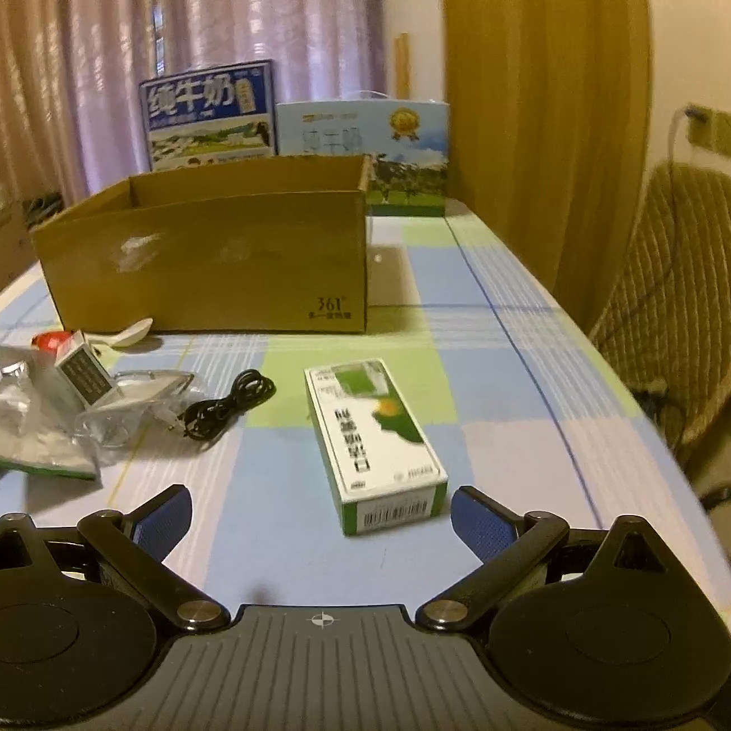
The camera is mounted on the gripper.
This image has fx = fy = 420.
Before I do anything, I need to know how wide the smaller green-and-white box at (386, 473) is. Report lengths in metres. 0.06
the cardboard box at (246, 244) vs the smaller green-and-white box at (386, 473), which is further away cardboard box
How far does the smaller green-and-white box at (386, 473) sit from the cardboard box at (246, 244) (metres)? 0.22
